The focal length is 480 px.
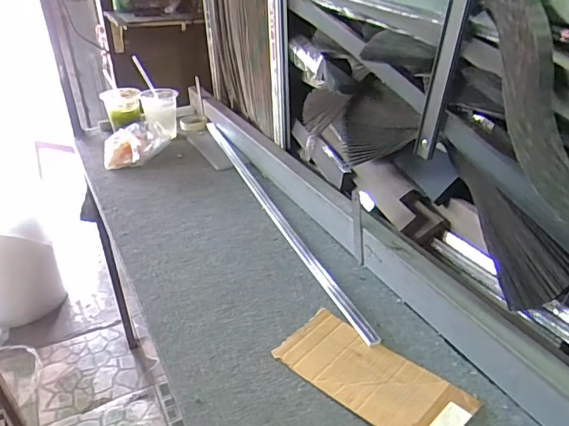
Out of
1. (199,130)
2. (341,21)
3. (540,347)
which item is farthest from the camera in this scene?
(199,130)

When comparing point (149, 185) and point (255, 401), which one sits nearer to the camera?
point (255, 401)

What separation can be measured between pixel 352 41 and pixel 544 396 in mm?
697

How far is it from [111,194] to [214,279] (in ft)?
1.597

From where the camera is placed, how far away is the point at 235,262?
97.7cm

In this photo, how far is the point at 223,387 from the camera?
2.308 ft

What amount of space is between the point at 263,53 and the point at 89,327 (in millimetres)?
1771

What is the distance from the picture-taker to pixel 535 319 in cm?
71.7

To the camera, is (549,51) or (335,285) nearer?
(549,51)

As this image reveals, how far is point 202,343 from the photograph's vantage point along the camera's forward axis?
2.565 ft

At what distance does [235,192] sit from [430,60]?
66.0 centimetres

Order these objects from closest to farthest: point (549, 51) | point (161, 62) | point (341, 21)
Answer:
point (549, 51) < point (341, 21) < point (161, 62)

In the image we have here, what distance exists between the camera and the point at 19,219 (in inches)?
94.04

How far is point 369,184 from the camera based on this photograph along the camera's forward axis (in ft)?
3.366

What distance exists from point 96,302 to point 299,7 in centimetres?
206.9

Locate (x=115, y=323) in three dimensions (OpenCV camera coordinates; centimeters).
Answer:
(-84.9, 55.6, 239.9)

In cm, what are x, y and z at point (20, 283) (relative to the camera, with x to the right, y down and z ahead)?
(-133.0, 35.7, 240.9)

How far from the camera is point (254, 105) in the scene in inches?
56.54

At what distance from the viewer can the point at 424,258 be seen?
857mm

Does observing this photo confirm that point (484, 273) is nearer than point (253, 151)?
Yes

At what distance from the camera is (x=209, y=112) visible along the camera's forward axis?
1687mm

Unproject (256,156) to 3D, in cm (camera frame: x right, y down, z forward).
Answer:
(-8.2, -16.5, 139.2)

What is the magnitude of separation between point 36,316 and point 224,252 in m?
1.950
